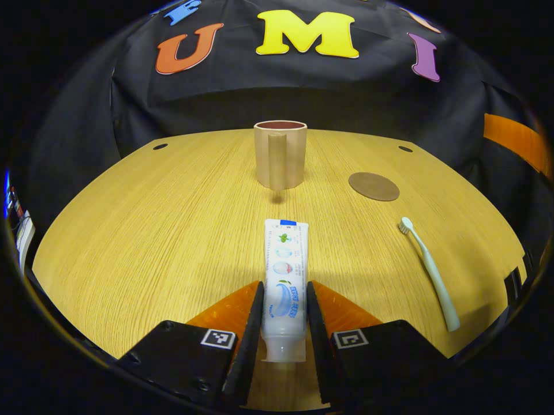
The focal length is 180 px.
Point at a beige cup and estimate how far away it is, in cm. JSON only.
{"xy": [280, 136], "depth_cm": 19.2}
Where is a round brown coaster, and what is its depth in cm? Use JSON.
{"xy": [373, 185], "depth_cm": 28.3}
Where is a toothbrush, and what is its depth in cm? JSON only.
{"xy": [406, 225], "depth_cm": 19.0}
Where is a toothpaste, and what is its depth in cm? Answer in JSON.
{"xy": [285, 232], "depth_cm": 14.9}
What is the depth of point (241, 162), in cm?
34.5
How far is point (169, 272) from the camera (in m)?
0.146
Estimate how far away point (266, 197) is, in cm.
25.0
